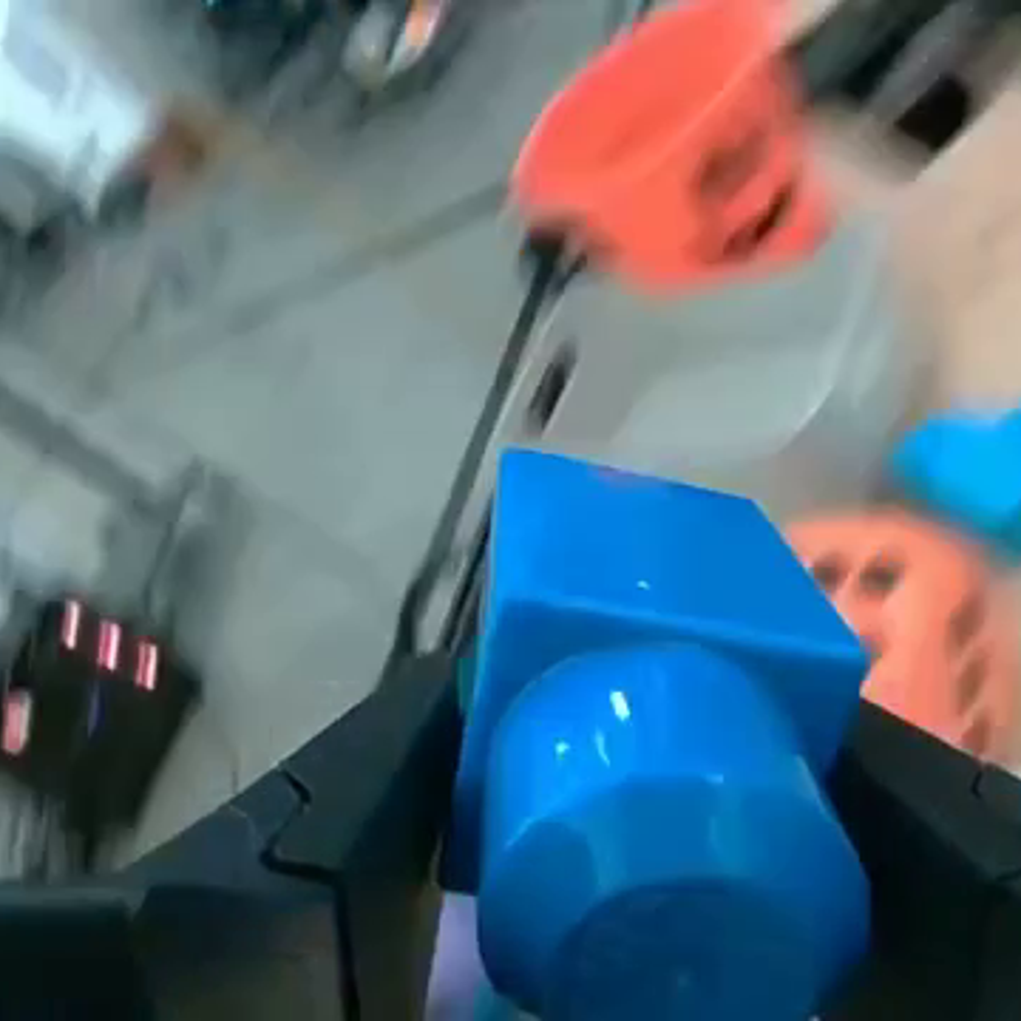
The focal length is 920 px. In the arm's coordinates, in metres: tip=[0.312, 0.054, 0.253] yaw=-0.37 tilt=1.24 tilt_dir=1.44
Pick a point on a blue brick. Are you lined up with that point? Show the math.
Blue brick: pixel (653, 744)
Where the gripper would land, going straight down: below the picture
Gap right in the picture ~ 0.020 m
Gap up in the picture ~ -0.031 m (measured in the arm's xy plane; from this camera angle, the point appears above the landing spot)
Picture right, in the arm's axes = (cos(yaw), sin(yaw)) = (cos(-0.37), sin(-0.37)) = (0.932, -0.362)
Picture up, in the arm's axes = (-sin(yaw), cos(yaw)) = (0.362, 0.932)
Move = gap right * picture right + gap up * picture up = 0.020 * (0.932, -0.362) + (-0.031) * (0.362, 0.932) = (0.007, -0.036) m
Goal = tip + move = (0.312, 0.054) + (0.007, -0.036) = (0.319, 0.018) m
Length of the move = sqrt(0.007**2 + (-0.036)**2) = 0.037 m
Lined up (within 0.02 m)? 0.037 >= 0.02, so no
